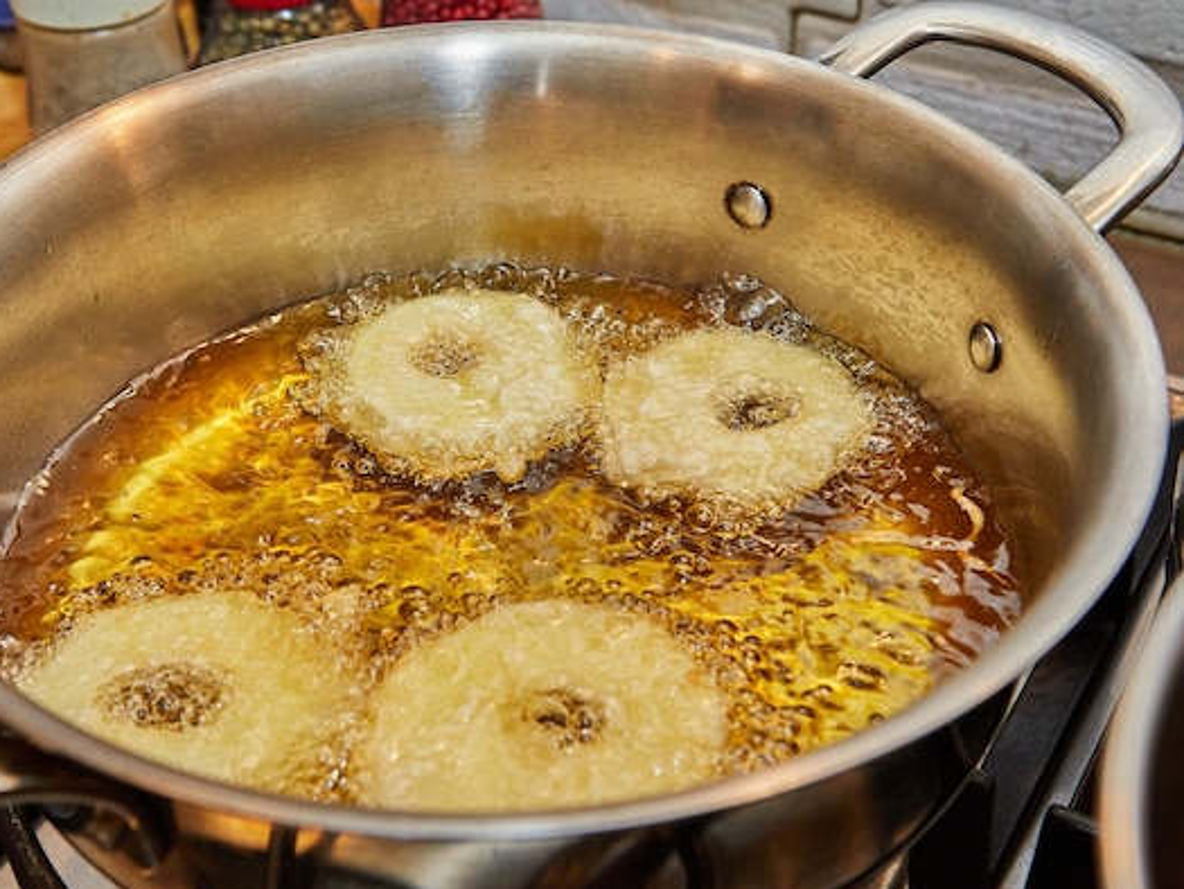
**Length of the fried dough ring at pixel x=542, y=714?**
approx. 8.1 centimetres

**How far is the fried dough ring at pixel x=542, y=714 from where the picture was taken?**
approx. 50.8 centimetres

